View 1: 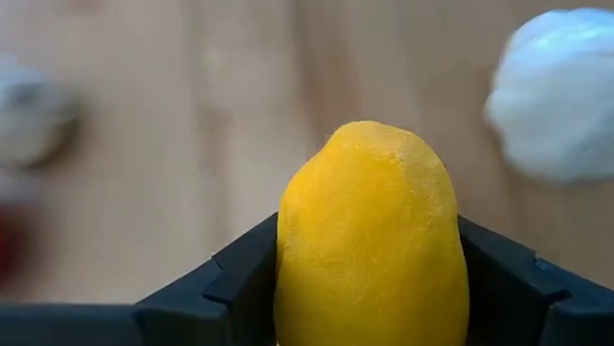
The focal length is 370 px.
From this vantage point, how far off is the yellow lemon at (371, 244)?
around 0.070 m
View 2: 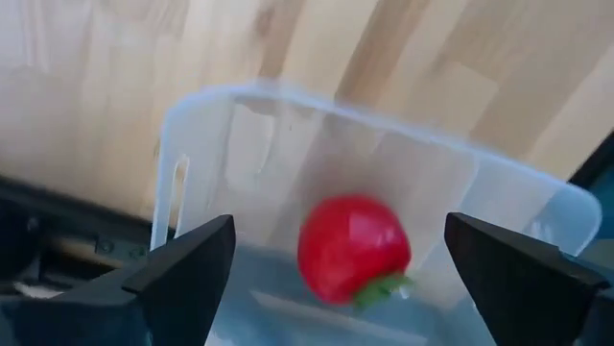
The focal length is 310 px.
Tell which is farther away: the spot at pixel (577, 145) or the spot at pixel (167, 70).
the spot at pixel (577, 145)
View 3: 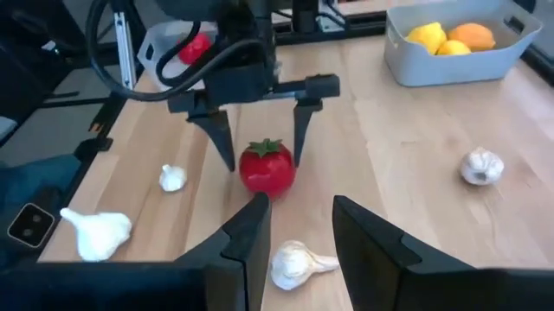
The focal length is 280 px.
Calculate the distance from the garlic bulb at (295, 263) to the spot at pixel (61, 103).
around 2.691 m
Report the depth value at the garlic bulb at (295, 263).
around 0.260 m
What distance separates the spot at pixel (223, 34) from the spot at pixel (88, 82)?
around 2.721 m
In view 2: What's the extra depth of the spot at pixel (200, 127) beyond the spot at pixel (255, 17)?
around 0.027 m
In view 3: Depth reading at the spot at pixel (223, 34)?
around 0.265 m
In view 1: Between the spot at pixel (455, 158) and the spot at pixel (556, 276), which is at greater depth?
the spot at pixel (455, 158)
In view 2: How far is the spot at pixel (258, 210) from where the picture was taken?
around 0.227 m
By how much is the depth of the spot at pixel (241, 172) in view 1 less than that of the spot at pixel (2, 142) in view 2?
0.041 m
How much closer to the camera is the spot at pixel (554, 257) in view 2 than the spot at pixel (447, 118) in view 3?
0.344 m
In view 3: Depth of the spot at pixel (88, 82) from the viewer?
around 2.406 m
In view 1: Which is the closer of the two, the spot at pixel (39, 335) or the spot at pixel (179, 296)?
the spot at pixel (39, 335)
